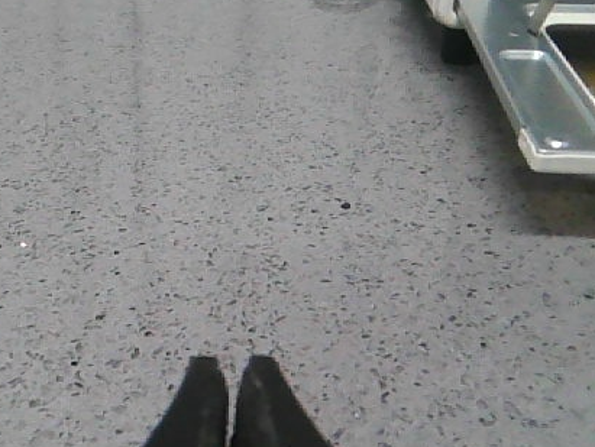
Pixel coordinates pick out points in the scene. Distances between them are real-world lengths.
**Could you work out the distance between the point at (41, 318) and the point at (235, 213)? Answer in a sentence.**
A straight line from the point at (41, 318) to the point at (235, 213) would be 0.084 meters long.

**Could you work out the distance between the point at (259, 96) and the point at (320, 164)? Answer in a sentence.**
A straight line from the point at (259, 96) to the point at (320, 164) would be 0.076 meters long.

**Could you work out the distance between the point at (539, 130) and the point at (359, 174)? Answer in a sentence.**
A straight line from the point at (539, 130) to the point at (359, 174) would be 0.073 meters long.

